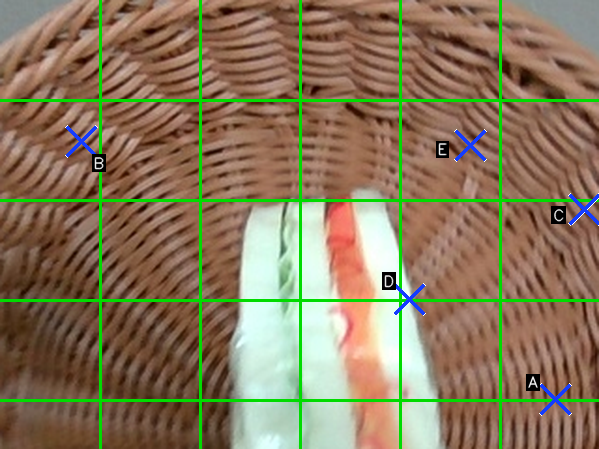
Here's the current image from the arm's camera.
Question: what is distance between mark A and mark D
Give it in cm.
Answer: 8.7 centimeters

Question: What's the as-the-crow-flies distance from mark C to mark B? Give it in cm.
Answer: 17.0 centimeters

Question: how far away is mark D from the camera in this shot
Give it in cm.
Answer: 21.2 centimeters

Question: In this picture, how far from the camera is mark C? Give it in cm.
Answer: 24.2 centimeters

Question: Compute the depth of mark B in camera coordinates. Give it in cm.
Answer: 25.2 centimeters

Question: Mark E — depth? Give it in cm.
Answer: 25.6 centimeters

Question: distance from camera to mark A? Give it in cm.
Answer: 25.7 centimeters

